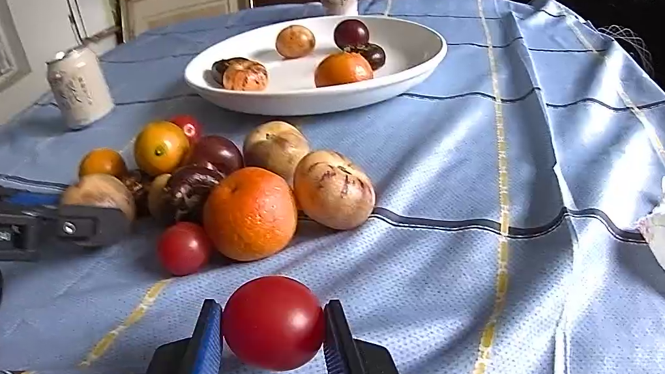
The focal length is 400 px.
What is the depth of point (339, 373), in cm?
9.0
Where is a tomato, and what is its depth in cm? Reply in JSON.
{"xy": [272, 326], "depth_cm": 11.1}
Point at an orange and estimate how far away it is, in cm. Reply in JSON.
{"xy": [251, 211], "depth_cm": 18.4}
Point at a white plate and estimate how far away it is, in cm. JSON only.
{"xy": [414, 49], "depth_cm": 37.4}
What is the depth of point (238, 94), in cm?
29.1
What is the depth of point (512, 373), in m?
0.122
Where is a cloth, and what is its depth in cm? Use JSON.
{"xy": [504, 273], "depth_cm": 16.4}
